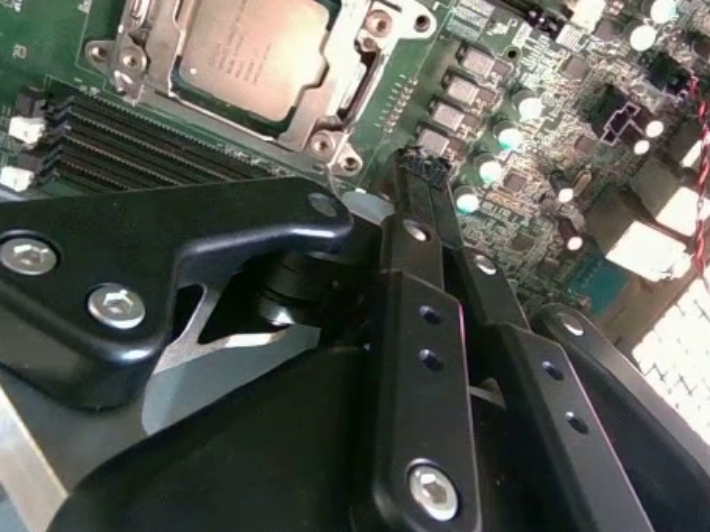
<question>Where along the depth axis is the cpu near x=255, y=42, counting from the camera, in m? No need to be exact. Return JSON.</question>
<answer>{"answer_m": 0.19}</answer>
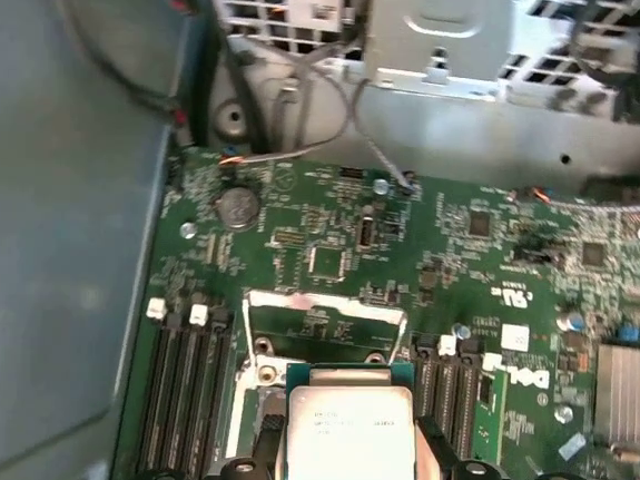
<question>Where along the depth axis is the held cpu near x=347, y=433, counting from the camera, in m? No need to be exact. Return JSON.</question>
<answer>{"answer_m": 0.15}</answer>
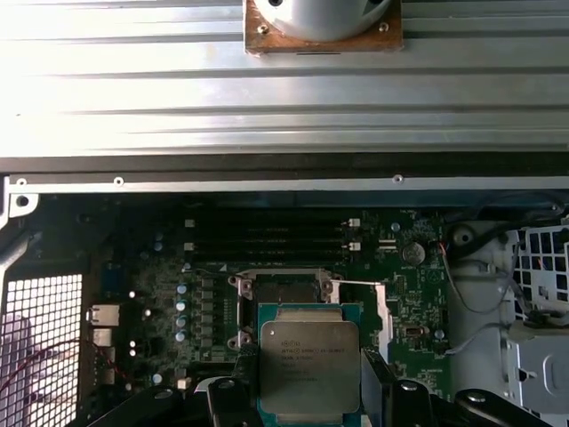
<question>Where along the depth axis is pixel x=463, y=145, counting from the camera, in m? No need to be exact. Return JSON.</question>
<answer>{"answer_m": 0.34}</answer>
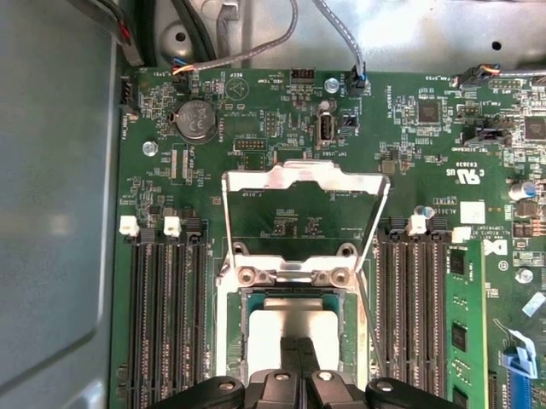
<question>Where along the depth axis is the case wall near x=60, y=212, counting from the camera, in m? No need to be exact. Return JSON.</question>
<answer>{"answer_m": 0.13}</answer>
